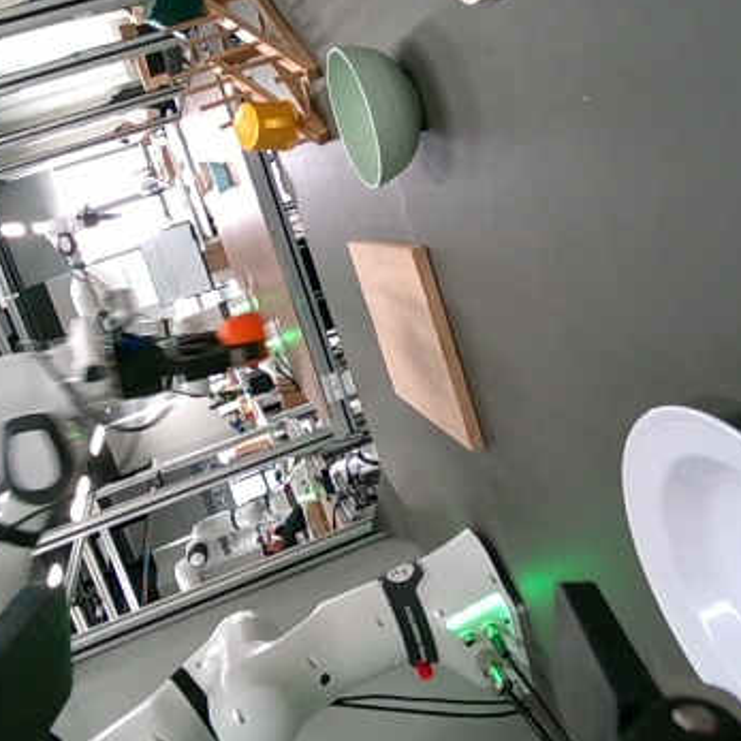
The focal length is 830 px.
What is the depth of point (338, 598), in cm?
105.4
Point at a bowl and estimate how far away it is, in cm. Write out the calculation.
Location: (374, 101)
Edge pixels: (355, 47), (397, 173)
Size in the image = sqrt((397 - 355)**2 + (173 - 47)**2) = 133 px
Physical size ~ 11.5 cm
Depth = focal length * physical size / size in the image = 830 * 11.5 / 133 = 71.8 cm
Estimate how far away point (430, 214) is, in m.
0.83
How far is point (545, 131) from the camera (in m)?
0.54
